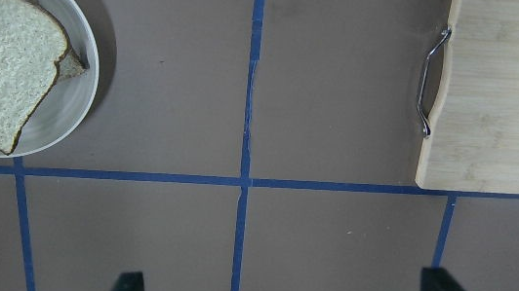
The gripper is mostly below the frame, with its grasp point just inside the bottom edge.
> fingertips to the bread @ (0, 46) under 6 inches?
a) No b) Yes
a)
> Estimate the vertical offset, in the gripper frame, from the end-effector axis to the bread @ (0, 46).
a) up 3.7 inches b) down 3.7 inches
a)
